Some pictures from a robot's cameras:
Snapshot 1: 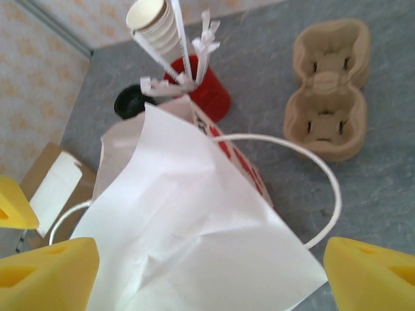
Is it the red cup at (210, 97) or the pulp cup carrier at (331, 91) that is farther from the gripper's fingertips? red cup
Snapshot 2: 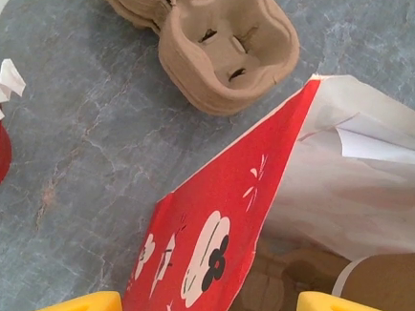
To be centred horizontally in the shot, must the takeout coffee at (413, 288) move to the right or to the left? left
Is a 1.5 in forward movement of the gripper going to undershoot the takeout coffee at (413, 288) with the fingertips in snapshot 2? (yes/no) Yes.
